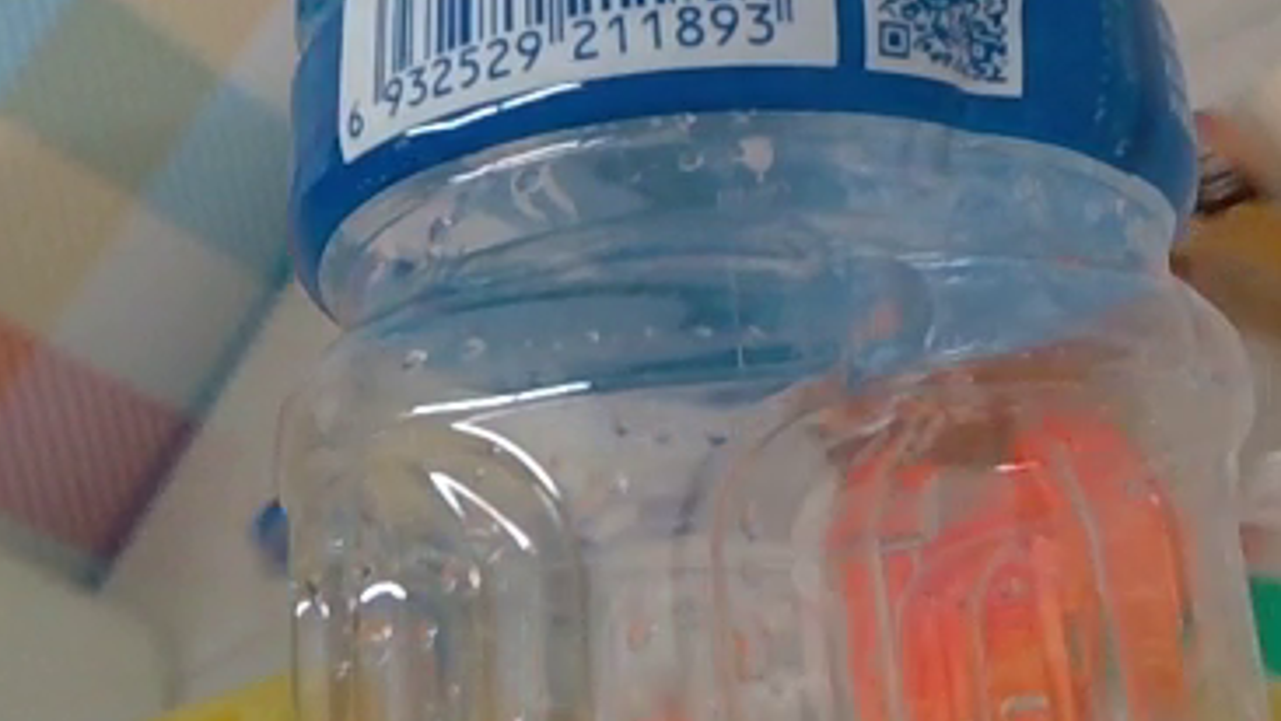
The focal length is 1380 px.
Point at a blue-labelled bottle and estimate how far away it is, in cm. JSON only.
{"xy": [785, 684], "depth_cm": 6.4}
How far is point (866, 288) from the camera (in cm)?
7.1
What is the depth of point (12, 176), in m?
0.711
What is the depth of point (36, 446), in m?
0.726
